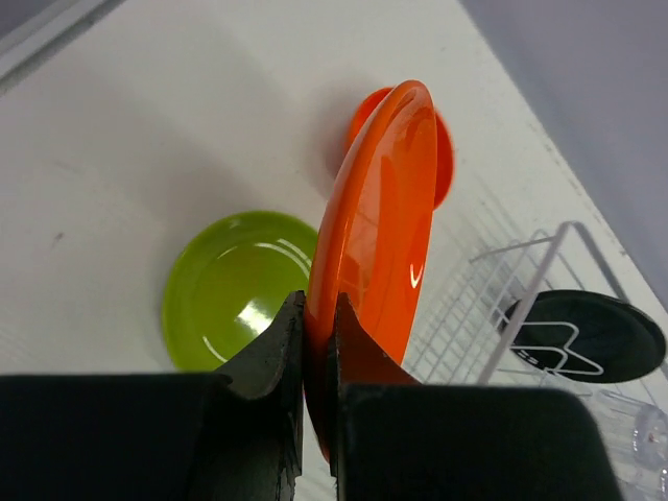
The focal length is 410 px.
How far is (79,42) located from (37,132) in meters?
0.070

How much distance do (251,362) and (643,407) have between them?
1.675 feet

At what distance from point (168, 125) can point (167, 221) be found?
0.238 ft

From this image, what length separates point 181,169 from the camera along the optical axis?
30.7cm

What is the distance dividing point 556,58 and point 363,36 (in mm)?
260

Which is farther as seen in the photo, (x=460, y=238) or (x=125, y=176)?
(x=460, y=238)

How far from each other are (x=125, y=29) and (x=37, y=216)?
0.485 ft

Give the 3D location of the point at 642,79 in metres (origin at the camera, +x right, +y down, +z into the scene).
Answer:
(0.345, -0.199, 0.459)

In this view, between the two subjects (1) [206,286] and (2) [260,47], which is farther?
(2) [260,47]

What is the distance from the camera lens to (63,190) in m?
0.268

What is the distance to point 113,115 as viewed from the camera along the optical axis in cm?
28.5

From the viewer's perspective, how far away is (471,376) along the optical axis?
1.472 feet

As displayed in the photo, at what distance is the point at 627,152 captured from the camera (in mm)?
538

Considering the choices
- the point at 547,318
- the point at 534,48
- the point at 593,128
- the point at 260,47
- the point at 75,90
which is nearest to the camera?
the point at 75,90

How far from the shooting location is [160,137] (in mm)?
301

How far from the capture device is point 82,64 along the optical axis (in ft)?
0.910

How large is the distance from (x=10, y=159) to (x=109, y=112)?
0.221ft

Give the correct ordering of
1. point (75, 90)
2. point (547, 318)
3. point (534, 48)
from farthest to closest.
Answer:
point (534, 48) > point (547, 318) > point (75, 90)

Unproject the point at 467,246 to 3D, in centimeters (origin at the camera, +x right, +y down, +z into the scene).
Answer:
(14.2, -0.8, 45.8)

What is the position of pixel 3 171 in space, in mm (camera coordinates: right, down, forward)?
(-212, -52, 253)

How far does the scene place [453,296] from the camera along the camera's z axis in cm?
44.3

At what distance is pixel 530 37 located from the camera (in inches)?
19.25
